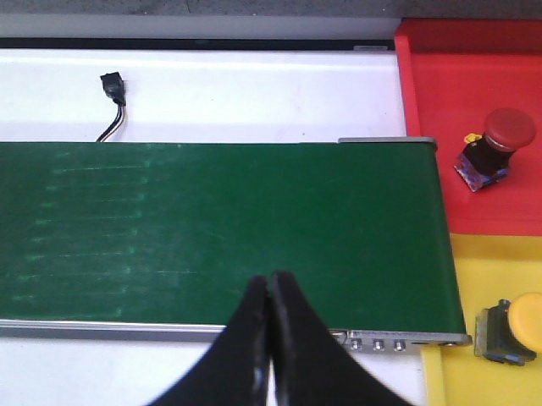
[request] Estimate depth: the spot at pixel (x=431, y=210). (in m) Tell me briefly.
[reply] About 0.312 m from the camera.
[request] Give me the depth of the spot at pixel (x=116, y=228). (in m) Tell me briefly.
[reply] Maybe 0.316 m.
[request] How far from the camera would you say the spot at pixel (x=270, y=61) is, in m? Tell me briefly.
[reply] About 0.480 m from the camera.
